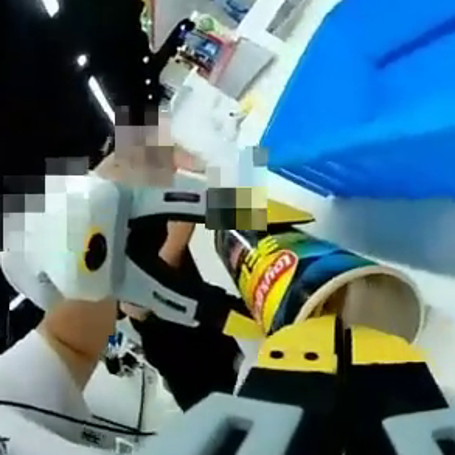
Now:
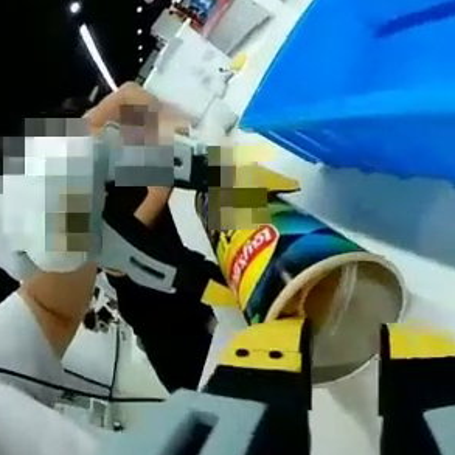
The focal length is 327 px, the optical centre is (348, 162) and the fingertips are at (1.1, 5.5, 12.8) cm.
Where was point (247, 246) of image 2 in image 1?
[269, 272]
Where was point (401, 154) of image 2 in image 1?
[402, 177]
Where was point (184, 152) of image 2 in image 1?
[200, 188]
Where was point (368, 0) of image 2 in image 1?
[365, 33]
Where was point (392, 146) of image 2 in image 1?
[392, 171]
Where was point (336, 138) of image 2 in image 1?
[341, 169]
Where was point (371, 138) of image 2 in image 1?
[374, 165]
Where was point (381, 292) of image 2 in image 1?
[397, 308]
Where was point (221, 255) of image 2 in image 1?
[243, 285]
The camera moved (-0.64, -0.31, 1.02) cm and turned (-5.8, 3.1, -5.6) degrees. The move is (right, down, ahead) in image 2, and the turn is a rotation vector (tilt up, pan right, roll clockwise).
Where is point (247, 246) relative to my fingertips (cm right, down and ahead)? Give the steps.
In image 1: (269, 272)
Lens distortion: too large to triangulate
Depth by eye ≈ 13.9 cm
Right of the camera ≈ -4.5 cm
Down from the camera ≈ 3.8 cm
Offset = (right, down, depth) − fingertips = (-4.5, 3.8, 13.9) − (1.1, 5.5, 12.8) = (-5.6, -1.7, 1.1) cm
If I closed now, would that point be between the fingertips? no
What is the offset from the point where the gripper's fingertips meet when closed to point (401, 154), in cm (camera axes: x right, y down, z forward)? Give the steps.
In image 1: (402, 177)
Lens distortion: small
With the camera's turn undone = (402, 177) rotated by (5.8, -3.1, 5.6) degrees = (384, 148)
Shift in x = 384 − 401 = -17 px
Pixels from centre = 384 − 348 = 36 px
Depth = (focal length × move right − pixels from centre × move ahead) / shift = (327 × (-0.64) − 36 × 1.02) / (-17) = (-209.28 − 36.72) / (-17) = -246 / (-17) = 14.5 cm
Right of the camera = (x − centre x) × depth / focal length = (401 − 348) × 14.5 / 327 = 2.4 cm
Down from the camera = (y − centre y) × depth / focal length = (154 − 162) × 14.5 / 327 = -0.4 cm
Offset = (right, down, depth) − fingertips = (2.4, -0.4, 14.5) − (1.1, 5.5, 12.8) = (1.3, -5.9, 1.7) cm
If I closed now, would that point be between the fingertips? no
